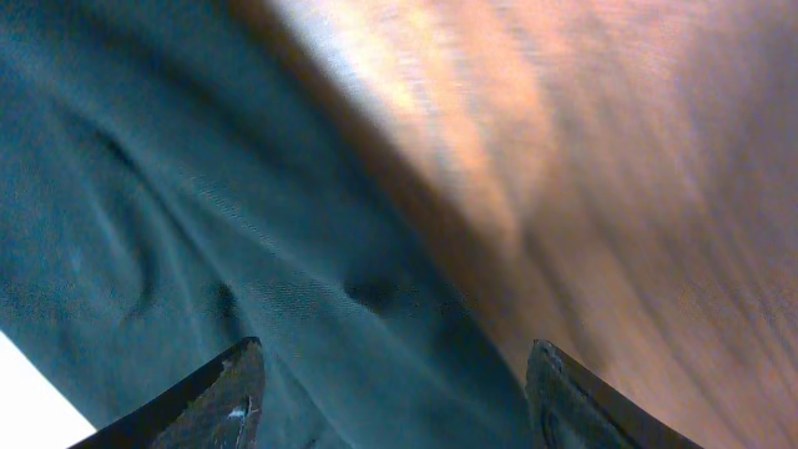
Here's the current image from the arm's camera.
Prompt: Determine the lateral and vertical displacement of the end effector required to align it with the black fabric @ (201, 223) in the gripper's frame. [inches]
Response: 3.1 inches left, 0.1 inches up.

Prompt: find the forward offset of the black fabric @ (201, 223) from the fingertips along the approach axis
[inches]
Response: 2.9 inches.

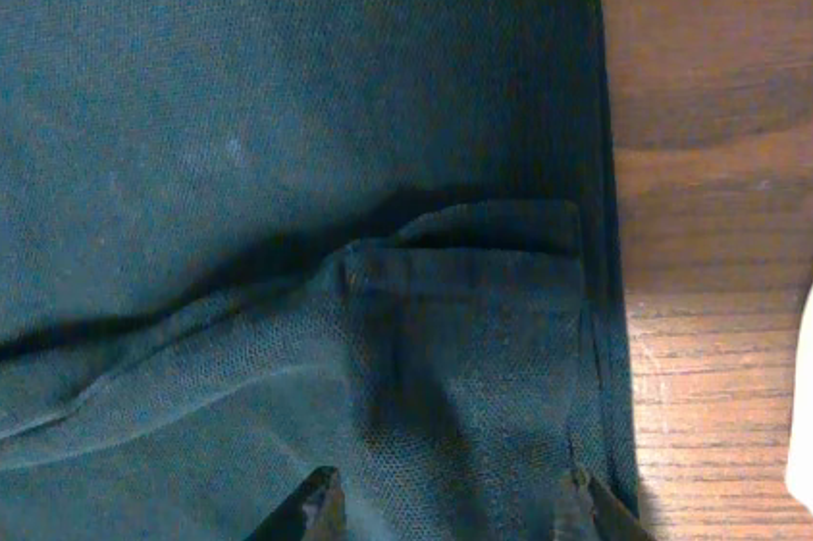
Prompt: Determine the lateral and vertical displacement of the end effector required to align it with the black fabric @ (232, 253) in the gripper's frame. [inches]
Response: 1.9 inches left, 0.9 inches up.

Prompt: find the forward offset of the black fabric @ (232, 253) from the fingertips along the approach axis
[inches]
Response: 2.1 inches.

